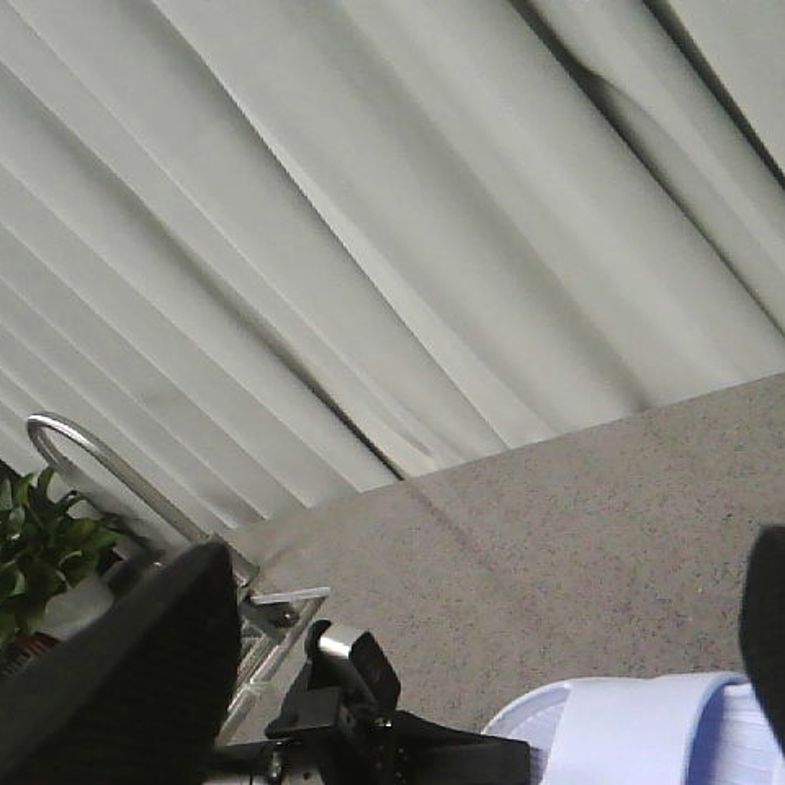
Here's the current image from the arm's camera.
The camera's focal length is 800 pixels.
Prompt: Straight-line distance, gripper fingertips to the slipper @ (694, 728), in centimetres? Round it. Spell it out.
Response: twenty-three centimetres

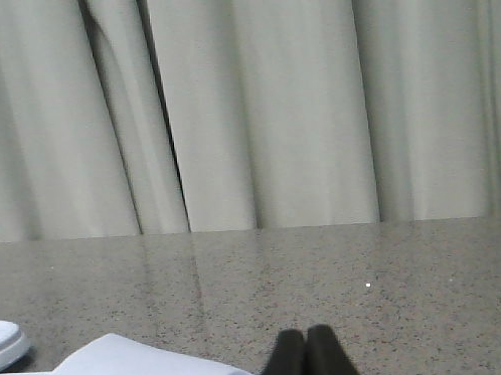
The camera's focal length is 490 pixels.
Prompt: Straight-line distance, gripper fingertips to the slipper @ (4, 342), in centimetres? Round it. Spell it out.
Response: thirty-three centimetres

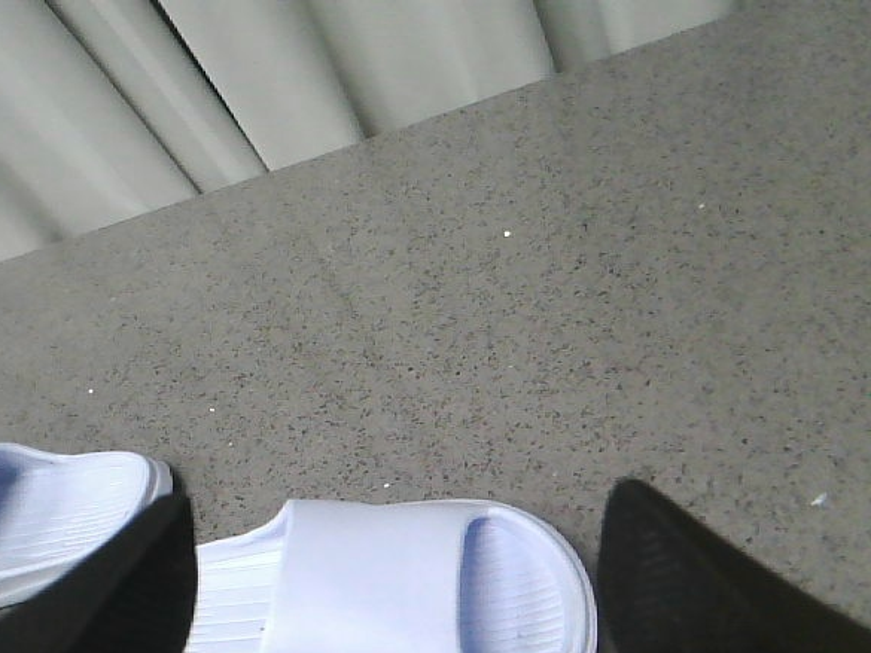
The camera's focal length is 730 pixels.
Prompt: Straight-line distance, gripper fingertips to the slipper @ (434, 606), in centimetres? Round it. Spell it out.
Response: eighteen centimetres

